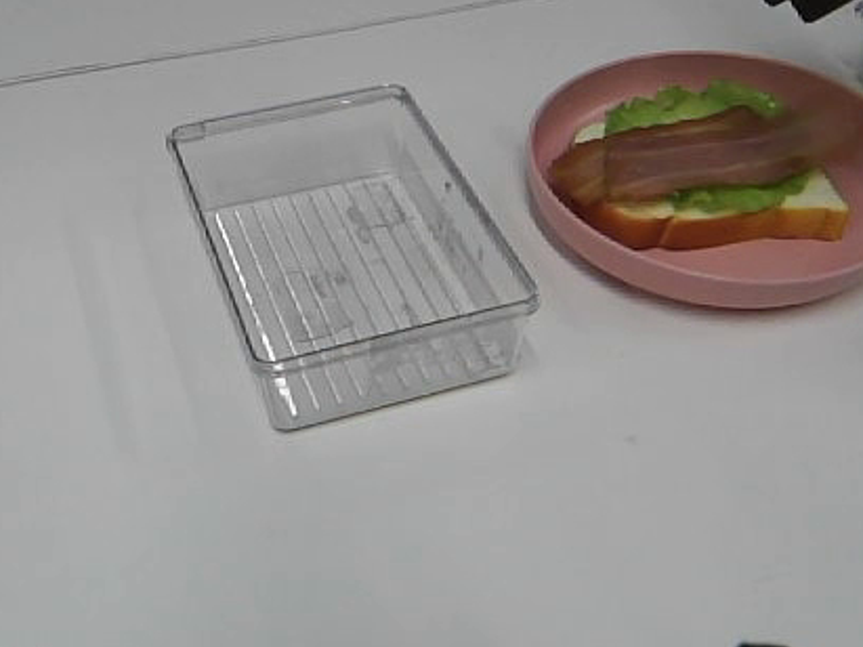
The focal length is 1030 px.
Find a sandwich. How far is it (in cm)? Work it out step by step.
Pixel: (685, 169)
Edge pixels: (548, 174), (827, 157)
Apparent size = sqrt((827 - 548)^2 + (174 - 157)^2) = 280 px
Actual size: about 14.8 cm
Depth = focal length * actual size / apparent size = 1030 * 14.8 / 280 = 54.4 cm
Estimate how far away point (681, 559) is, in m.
0.428
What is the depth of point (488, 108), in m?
0.646
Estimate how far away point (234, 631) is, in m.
0.406
